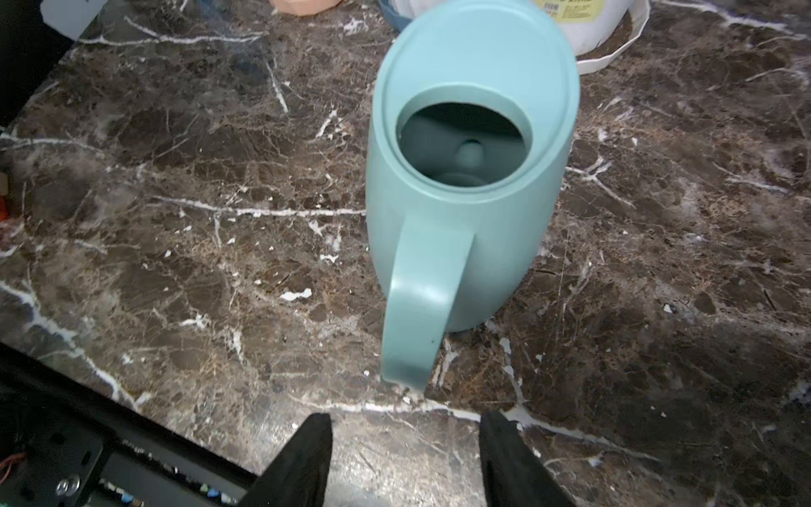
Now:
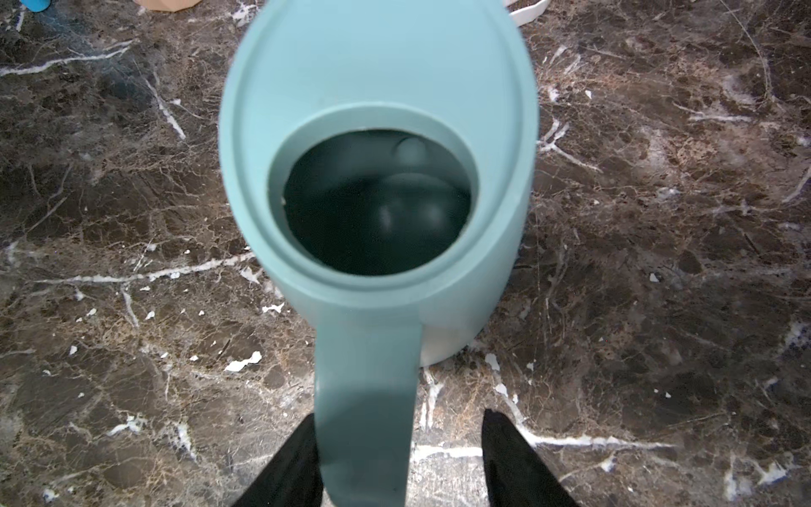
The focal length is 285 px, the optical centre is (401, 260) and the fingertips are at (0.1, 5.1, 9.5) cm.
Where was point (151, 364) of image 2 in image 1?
[223, 278]
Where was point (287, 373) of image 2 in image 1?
[330, 312]
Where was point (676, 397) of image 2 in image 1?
[671, 418]
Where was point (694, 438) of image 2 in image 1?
[682, 460]
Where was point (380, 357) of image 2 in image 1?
[442, 249]
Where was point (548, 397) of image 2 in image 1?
[549, 388]
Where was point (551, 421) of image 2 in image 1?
[549, 409]
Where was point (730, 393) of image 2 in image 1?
[726, 428]
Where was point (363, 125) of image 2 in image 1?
[462, 99]
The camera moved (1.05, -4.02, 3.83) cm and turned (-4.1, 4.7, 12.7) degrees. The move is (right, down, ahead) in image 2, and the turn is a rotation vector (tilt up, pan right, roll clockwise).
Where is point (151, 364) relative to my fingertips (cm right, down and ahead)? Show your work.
Match in image 1: (223, 278)
Lens distortion: small, but non-square pixels can throw off triangulation
Estimated depth ~ 23.1 cm
Right of the camera ~ -20.4 cm
Down from the camera ~ 7.9 cm
From the fingertips = (right, down, depth) - fingertips = (-20.4, 7.9, 23.1) - (0.1, 5.1, 9.5) = (-20.5, 2.8, 13.6) cm
Between the fingers? no
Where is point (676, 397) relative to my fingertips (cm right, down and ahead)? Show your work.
Match in image 1: (671, 418)
Lens distortion: small
Corrected for the turn = (671, 418) rotated by (4.1, -4.7, -12.7) degrees = (646, 329)
Shift in y = 329 - 397 = -68 px
Pixels from centre = 329 - 260 = 69 px
Depth = (focal length * move down - pixels from centre * move ahead) / shift = (285 * (-4.02) - 69 * 3.83) / (-68) = (-1145.7 - 264.27) / (-68) = -1409.97 / (-68) = 20.7 cm
Right of the camera ~ 20.0 cm
Down from the camera ~ 9.3 cm
From the fingertips = (right, down, depth) - fingertips = (20.0, 9.3, 20.7) - (0.1, 5.1, 9.5) = (19.9, 4.2, 11.2) cm
Between the fingers? no
